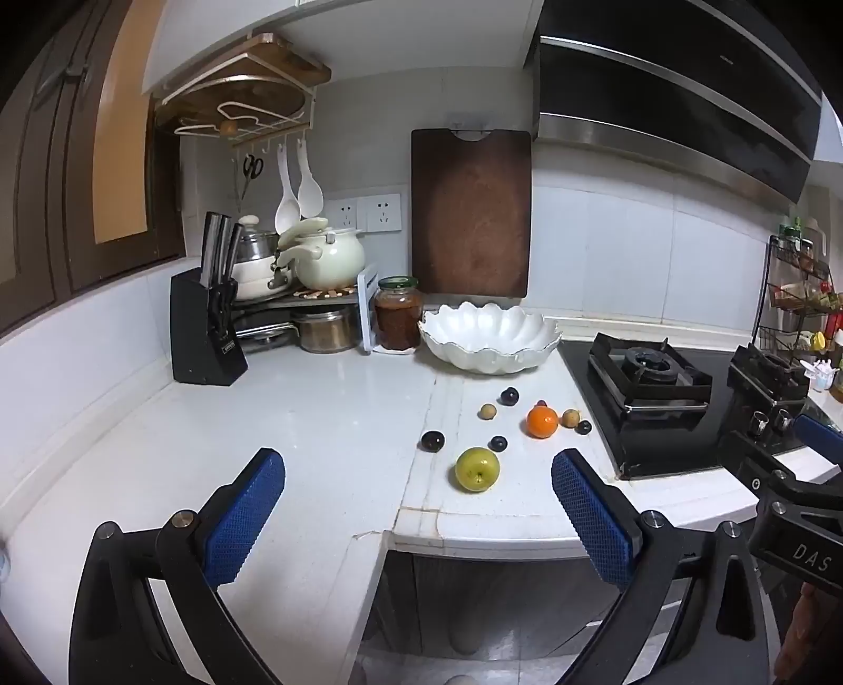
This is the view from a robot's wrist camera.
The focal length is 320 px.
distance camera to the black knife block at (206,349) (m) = 0.520
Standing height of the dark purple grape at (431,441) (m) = 0.022
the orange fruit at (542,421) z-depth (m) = 0.397
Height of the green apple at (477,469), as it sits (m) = 0.044
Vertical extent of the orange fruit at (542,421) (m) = 0.036
